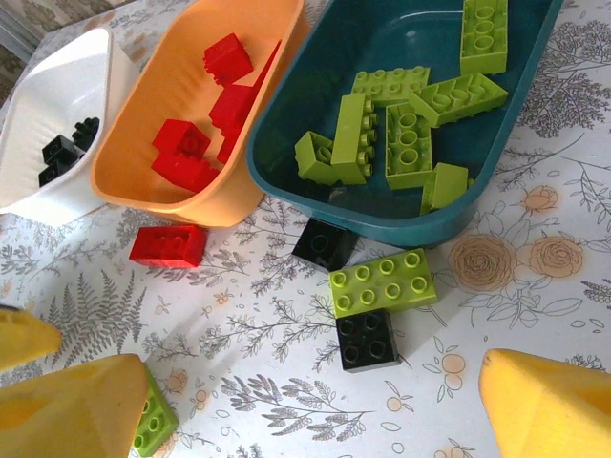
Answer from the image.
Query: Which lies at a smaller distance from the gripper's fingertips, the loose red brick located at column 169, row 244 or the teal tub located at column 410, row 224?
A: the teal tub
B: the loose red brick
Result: A
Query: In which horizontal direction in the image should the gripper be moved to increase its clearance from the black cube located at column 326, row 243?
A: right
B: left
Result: B
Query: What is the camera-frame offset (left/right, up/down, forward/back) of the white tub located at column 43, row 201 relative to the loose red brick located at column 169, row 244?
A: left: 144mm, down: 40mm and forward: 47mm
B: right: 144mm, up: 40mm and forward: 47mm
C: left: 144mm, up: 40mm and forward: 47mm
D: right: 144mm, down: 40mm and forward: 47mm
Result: C
